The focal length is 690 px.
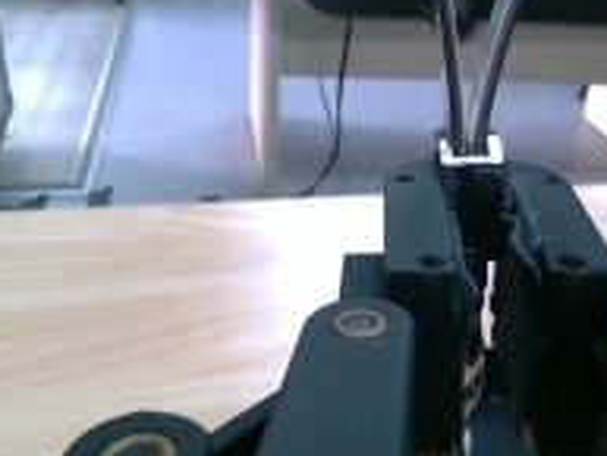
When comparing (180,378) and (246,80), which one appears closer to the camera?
(180,378)

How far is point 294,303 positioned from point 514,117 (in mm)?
2088

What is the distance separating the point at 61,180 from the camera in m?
1.722

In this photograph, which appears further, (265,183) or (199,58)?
(199,58)

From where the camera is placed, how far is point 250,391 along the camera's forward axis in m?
0.292

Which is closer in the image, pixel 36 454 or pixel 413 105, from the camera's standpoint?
pixel 36 454

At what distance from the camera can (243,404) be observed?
11.26 inches

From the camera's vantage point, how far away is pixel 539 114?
7.491ft

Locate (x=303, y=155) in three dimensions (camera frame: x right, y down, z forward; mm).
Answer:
(7, -193, 1833)

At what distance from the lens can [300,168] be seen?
177.9 centimetres

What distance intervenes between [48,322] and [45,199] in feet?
4.607

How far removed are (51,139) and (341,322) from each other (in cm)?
196.5

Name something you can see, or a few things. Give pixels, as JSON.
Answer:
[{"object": "metal utensil", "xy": [504, 14]}]

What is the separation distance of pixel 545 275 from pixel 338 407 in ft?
0.105

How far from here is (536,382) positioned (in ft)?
0.271

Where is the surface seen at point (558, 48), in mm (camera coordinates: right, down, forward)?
(592, -417, 1510)

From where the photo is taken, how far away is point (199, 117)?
2.091 meters

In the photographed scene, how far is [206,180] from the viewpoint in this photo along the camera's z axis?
176.3 cm
